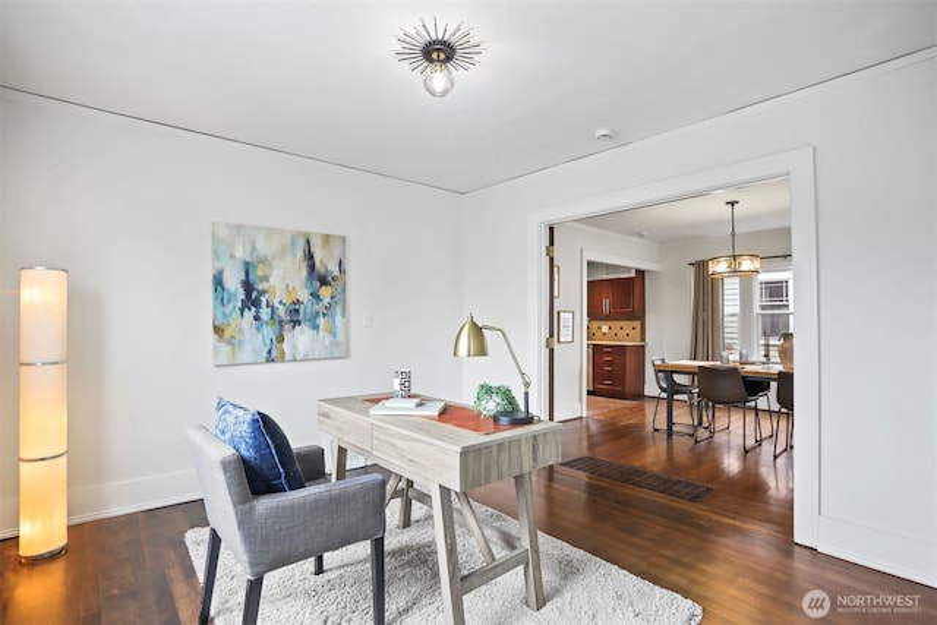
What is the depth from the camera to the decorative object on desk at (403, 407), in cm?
234.8
